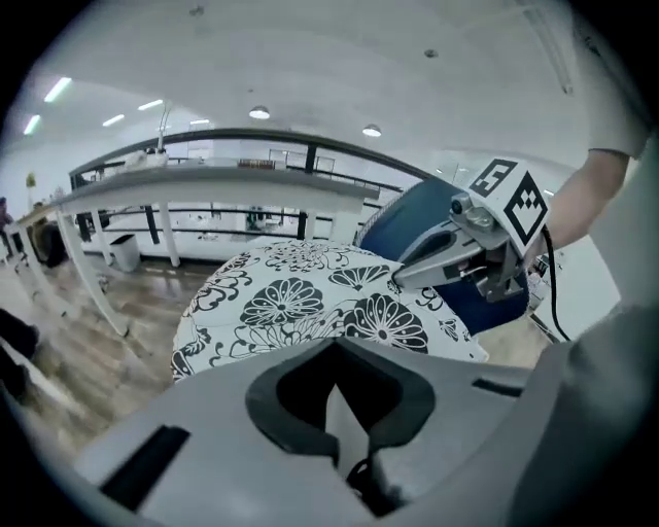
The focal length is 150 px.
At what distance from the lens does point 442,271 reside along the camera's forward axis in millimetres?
149

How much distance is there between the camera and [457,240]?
0.15 meters

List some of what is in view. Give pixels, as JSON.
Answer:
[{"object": "cushion", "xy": [309, 297]}]

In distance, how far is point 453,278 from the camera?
147mm
